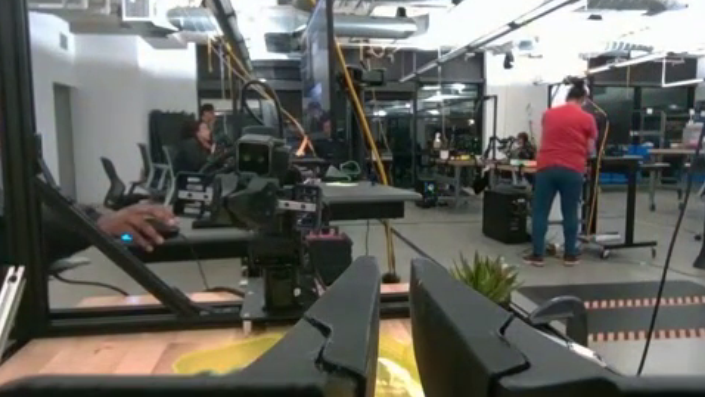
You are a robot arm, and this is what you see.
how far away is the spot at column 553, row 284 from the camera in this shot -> 3.69 m
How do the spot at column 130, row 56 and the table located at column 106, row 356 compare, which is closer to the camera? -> the table located at column 106, row 356
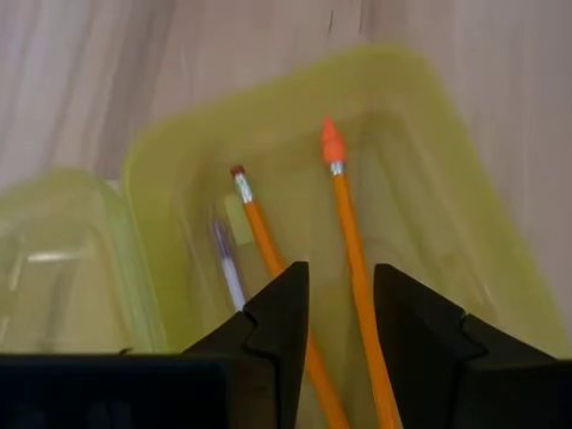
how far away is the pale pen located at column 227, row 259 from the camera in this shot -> 0.18 m
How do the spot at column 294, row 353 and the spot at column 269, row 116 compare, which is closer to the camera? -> the spot at column 294, row 353
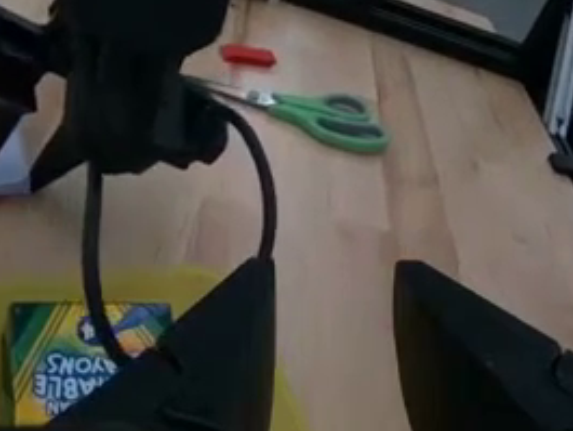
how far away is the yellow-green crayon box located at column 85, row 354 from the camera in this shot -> 0.29 m
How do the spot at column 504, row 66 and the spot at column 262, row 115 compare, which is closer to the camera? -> the spot at column 262, row 115
